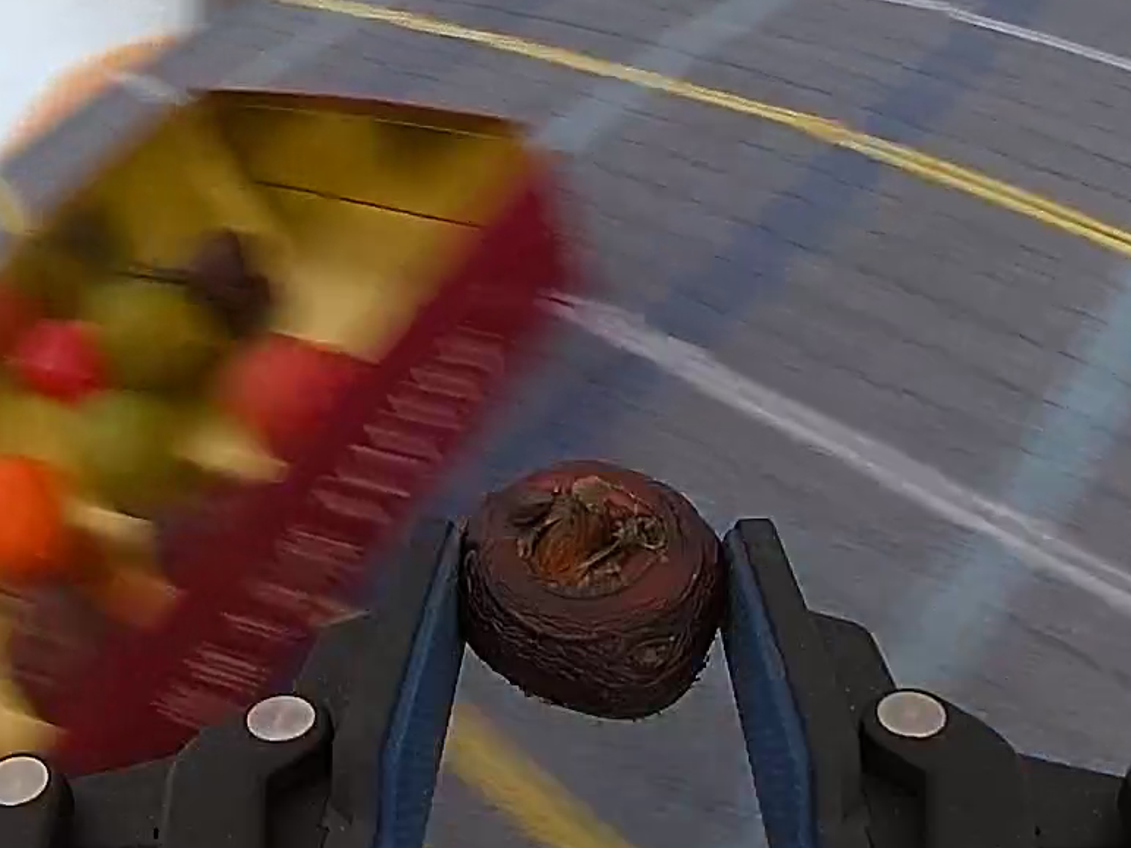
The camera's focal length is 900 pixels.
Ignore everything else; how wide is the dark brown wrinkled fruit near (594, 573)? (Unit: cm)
3.3 centimetres
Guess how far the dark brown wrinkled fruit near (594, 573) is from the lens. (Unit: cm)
10.7 centimetres
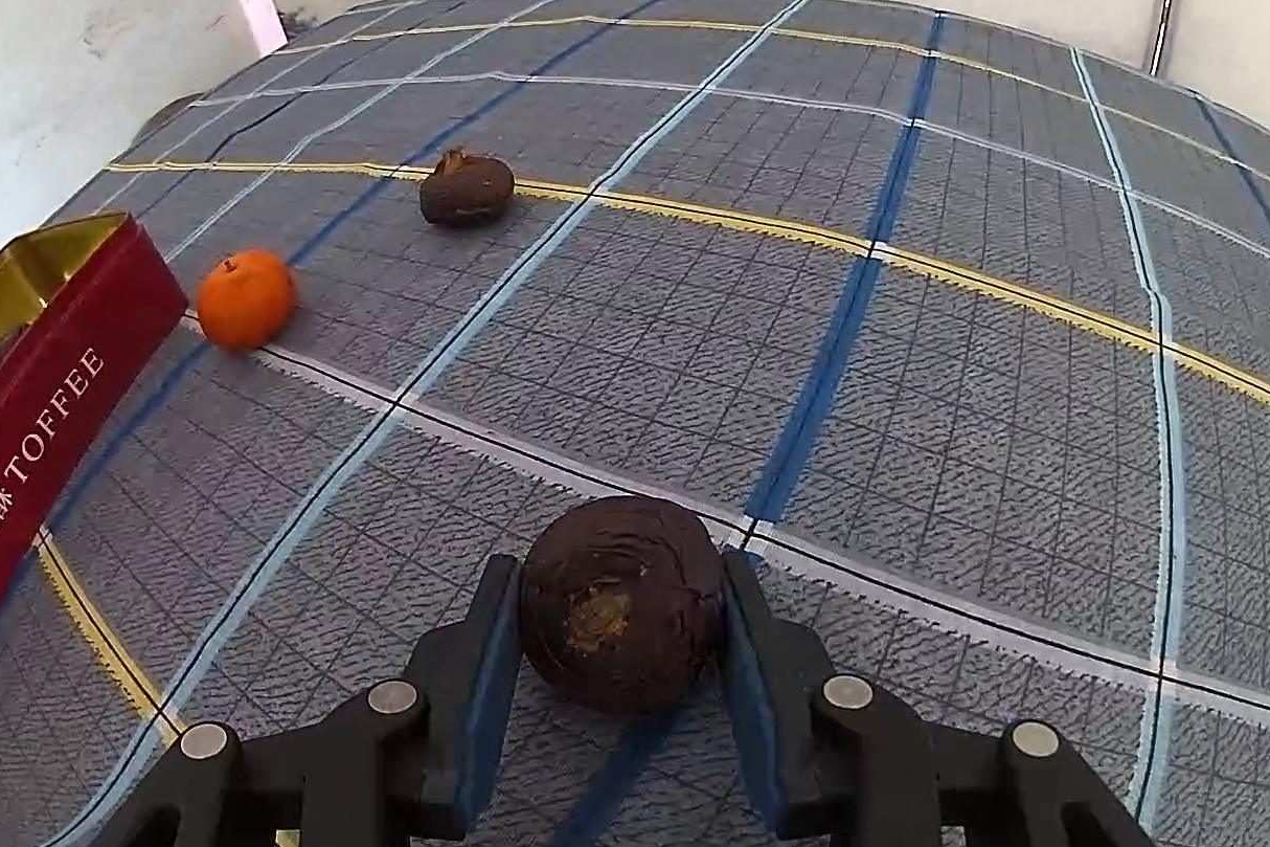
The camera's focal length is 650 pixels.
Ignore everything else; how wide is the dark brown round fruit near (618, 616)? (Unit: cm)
3.4 centimetres
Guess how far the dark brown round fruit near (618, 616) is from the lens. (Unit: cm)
9.9 centimetres
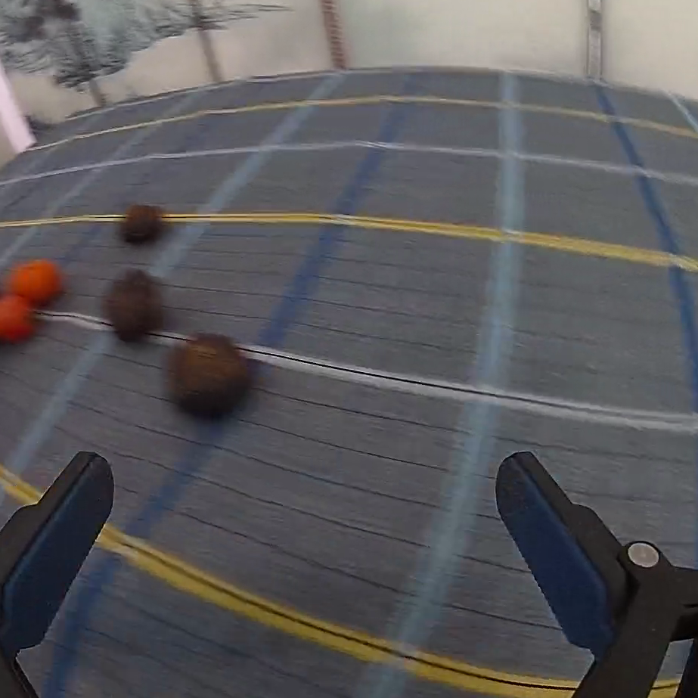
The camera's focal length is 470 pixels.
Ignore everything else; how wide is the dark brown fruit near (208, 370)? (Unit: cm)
3.7 centimetres
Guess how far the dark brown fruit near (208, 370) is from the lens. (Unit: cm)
19.2 centimetres
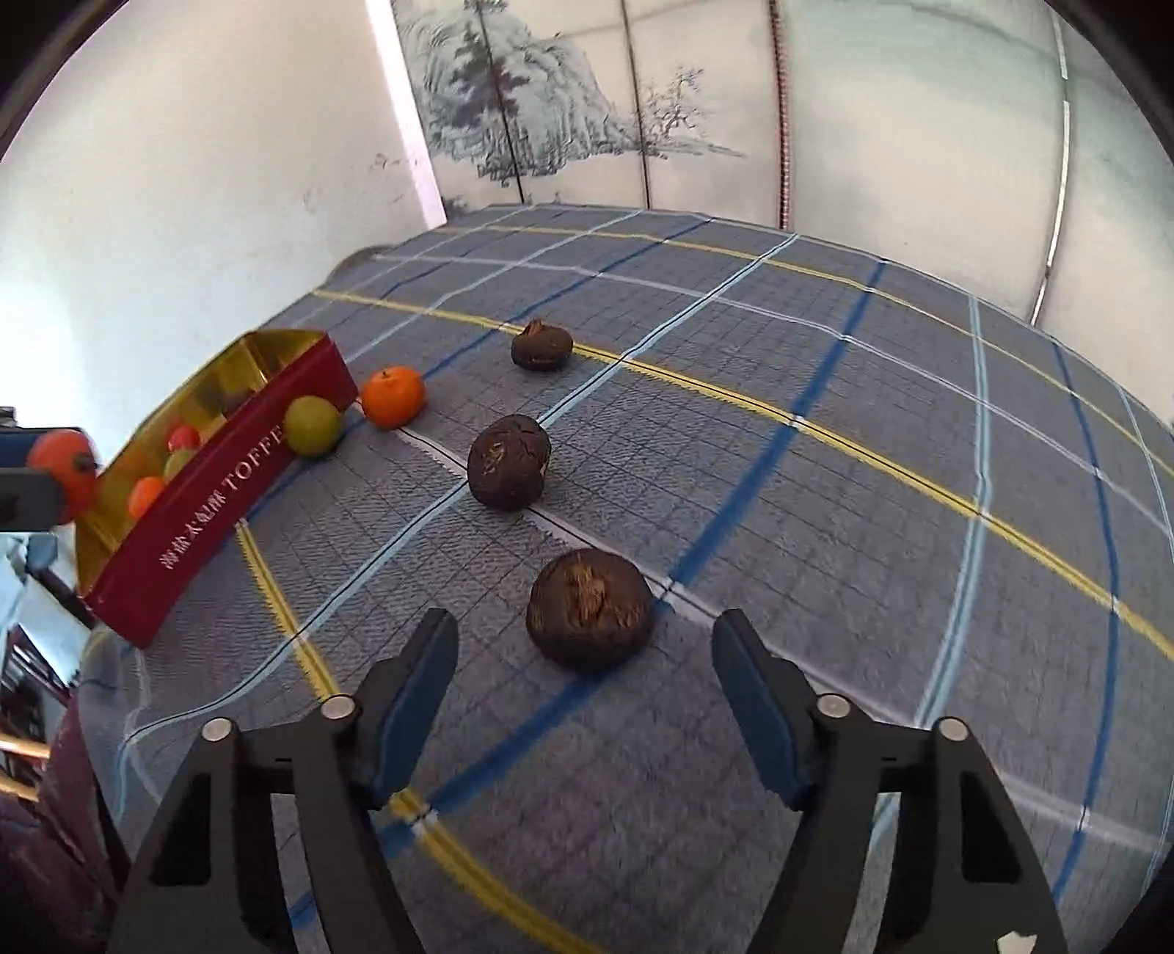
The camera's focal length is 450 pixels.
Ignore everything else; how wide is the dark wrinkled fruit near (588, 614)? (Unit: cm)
3.8 centimetres
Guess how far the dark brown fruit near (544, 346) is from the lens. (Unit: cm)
24.1 centimetres
